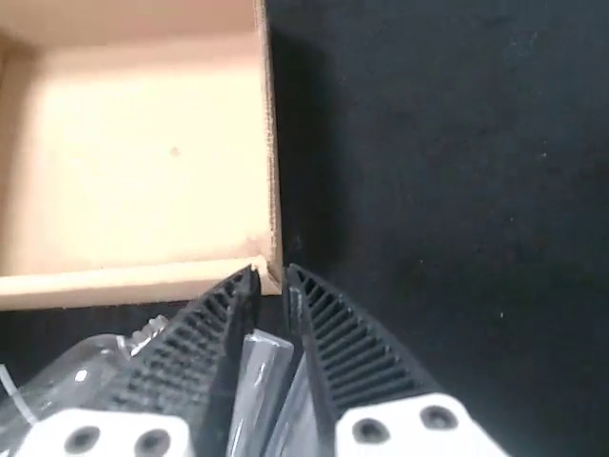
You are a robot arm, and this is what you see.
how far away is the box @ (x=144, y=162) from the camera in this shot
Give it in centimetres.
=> approx. 22.1 centimetres
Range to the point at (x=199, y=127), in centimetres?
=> approx. 22.4 centimetres
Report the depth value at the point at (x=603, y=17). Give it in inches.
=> approx. 8.7 inches
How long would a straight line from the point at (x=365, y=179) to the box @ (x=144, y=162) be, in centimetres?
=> approx. 11.3 centimetres
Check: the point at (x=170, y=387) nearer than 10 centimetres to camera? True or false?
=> true
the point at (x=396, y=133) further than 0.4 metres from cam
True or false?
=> false
